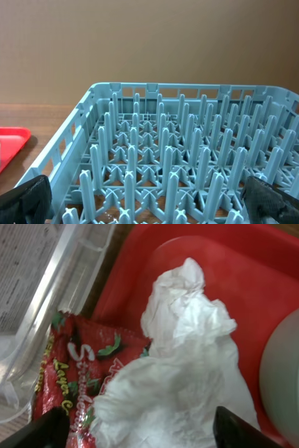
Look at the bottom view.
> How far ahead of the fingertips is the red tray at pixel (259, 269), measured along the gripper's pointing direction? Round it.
0.08 m.
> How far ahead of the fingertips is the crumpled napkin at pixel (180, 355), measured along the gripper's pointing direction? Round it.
0.02 m.
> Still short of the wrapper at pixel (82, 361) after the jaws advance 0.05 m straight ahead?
No.
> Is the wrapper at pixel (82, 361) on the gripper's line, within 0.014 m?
No.
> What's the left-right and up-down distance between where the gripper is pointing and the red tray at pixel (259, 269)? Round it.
Right: 0.08 m / up: 0.05 m.
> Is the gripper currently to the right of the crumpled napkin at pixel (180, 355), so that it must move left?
No.
